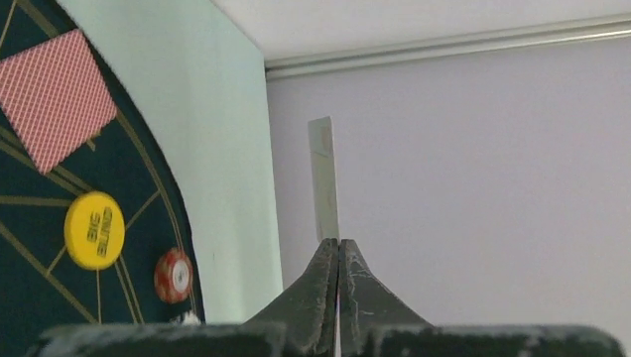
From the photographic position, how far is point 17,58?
25.6 centimetres

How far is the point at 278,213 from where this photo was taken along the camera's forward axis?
797 millimetres

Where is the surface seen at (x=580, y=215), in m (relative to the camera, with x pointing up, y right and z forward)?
(-0.063, 0.450, 0.687)

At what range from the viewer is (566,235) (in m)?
0.691

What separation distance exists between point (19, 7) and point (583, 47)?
0.774 meters

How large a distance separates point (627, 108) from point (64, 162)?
796mm

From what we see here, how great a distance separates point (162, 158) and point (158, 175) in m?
0.019

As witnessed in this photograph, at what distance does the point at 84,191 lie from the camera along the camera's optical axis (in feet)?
0.970

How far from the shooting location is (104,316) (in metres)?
0.299

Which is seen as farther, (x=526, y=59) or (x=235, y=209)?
(x=526, y=59)

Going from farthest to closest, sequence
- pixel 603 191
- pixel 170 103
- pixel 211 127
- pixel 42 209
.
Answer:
pixel 603 191, pixel 211 127, pixel 170 103, pixel 42 209

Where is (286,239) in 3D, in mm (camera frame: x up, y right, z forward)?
(-114, -53, 792)

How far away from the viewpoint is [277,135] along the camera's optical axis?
0.809 metres

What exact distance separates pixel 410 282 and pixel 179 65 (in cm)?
52.0

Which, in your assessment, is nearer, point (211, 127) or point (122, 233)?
point (122, 233)

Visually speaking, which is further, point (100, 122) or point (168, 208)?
point (168, 208)

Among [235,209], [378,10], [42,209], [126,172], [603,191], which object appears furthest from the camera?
[603,191]

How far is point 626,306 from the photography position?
664mm

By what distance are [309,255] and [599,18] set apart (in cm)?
63.4

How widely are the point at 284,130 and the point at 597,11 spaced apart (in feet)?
1.817

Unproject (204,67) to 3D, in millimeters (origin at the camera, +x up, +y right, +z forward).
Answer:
(128, -127, 511)

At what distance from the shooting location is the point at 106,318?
0.302 metres

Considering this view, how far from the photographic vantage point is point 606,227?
67.7 cm
